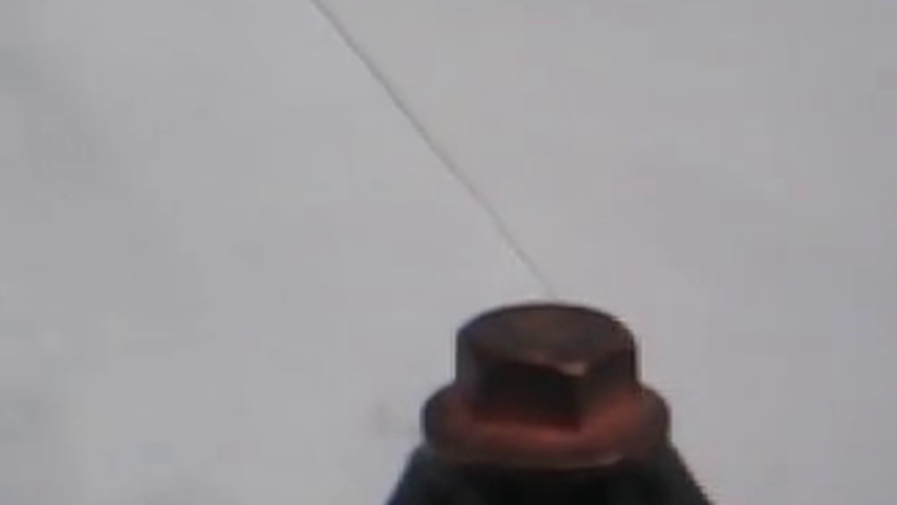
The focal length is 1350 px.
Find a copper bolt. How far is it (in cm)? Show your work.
Position in the image: (544, 393)
Edge pixels: (445, 388), (646, 388)
Size in the image = 646 - 445 = 201 px
Real size: about 1.6 cm
Distance from the camera = focal length * real size / size in the image = 1350 * 1.6 / 201 = 10.7 cm
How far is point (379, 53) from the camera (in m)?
0.78
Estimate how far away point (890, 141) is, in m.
0.65
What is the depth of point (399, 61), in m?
0.78
